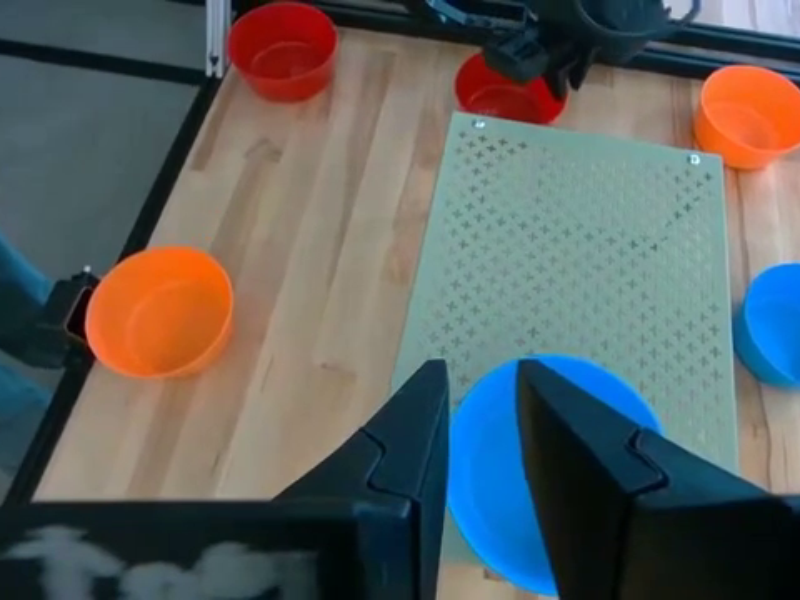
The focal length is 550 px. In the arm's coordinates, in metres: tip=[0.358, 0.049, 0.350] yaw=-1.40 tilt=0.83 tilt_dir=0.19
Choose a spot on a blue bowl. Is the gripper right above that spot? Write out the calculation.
Blue bowl: pixel (485, 484)
Where the gripper would land: (468, 497)
Error right in the picture ~ 0.009 m
Error up in the picture ~ 0.008 m
Picture right, in the arm's axes = (cos(yaw), sin(yaw)) = (cos(-1.40), sin(-1.40)) = (0.170, -0.985)
Picture up, in the arm's axes = (-sin(yaw), cos(yaw)) = (0.985, 0.170)
Move = error right * picture right + error up * picture up = 0.009 * (0.170, -0.985) + 0.008 * (0.985, 0.170) = (0.009, -0.008) m
Target = tip + move = (0.358, 0.049) + (0.009, -0.008) = (0.367, 0.041) m
Length of the move = sqrt(0.009**2 + (-0.008)**2) = 0.012 m
Lined up (within 0.02 m)? 0.012 < 0.02, so yes
